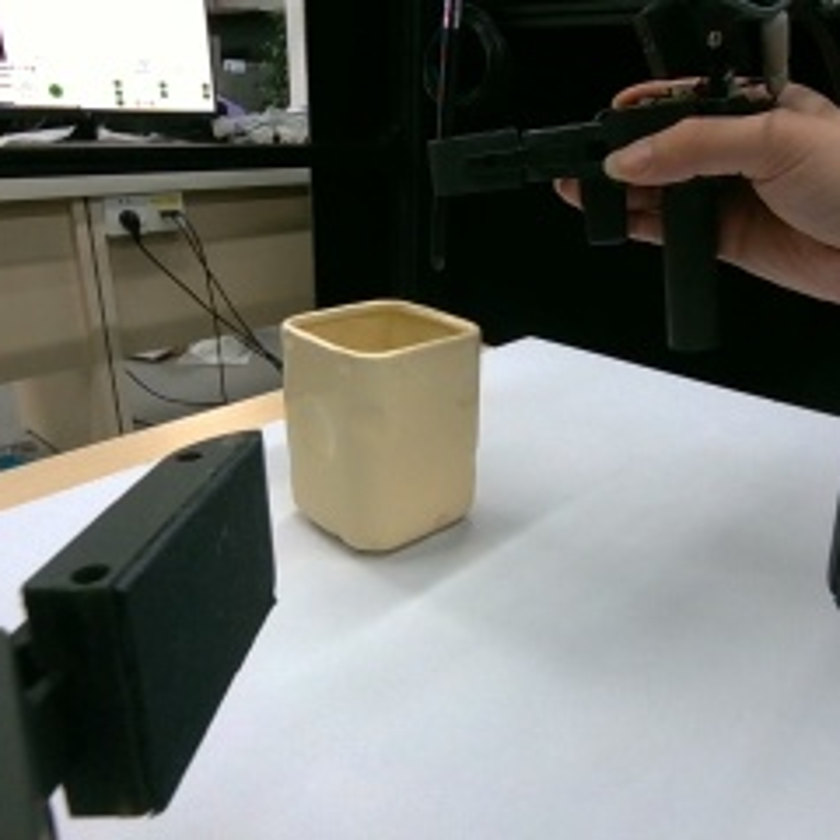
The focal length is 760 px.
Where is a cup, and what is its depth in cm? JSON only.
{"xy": [348, 432], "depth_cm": 35.4}
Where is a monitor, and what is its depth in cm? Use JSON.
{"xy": [15, 57], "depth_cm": 162.8}
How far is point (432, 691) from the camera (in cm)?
29.9
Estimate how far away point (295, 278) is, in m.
1.835
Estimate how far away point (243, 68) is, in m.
2.391
